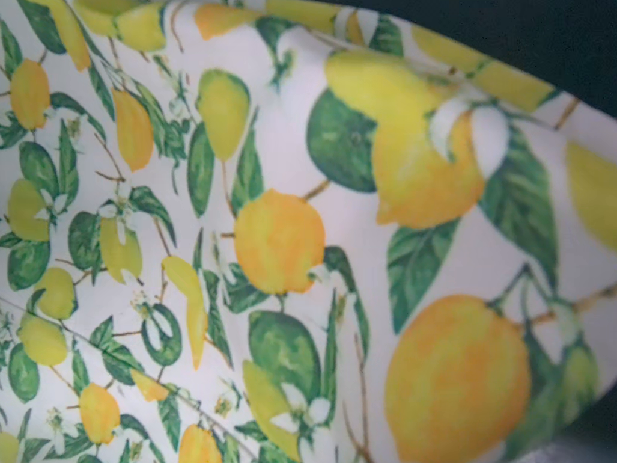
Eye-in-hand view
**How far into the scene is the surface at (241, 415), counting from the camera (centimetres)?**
around 12.6 cm

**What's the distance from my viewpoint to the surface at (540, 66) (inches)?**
around 3.9 in

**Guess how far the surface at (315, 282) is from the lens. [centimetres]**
around 9.4 cm

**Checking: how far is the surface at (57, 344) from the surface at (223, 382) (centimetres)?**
around 8.5 cm

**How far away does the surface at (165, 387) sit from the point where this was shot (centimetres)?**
around 14.5 cm

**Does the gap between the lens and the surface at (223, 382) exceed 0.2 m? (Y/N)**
N

